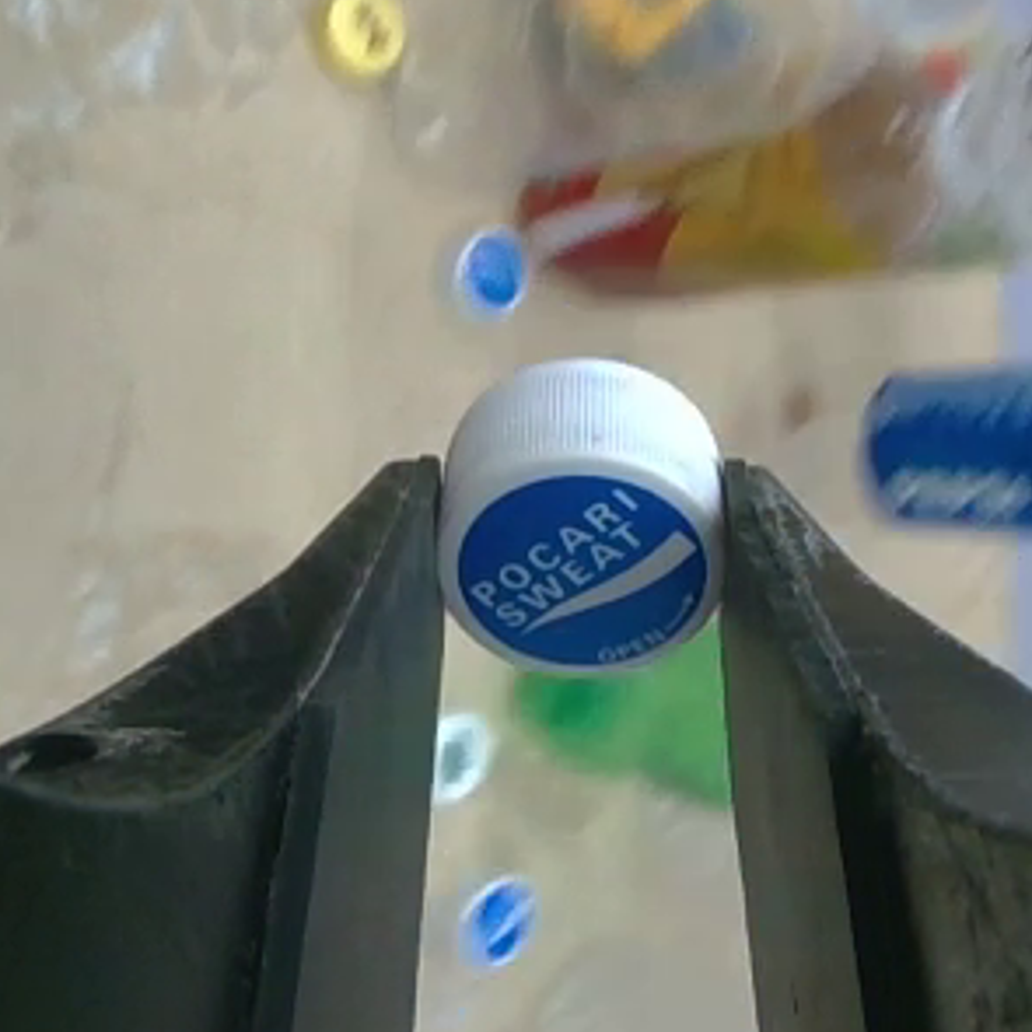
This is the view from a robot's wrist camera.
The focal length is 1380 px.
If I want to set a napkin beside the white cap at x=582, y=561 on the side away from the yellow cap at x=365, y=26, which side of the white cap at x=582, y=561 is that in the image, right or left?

Right.

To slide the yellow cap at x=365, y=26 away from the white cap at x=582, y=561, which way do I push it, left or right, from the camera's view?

Left.

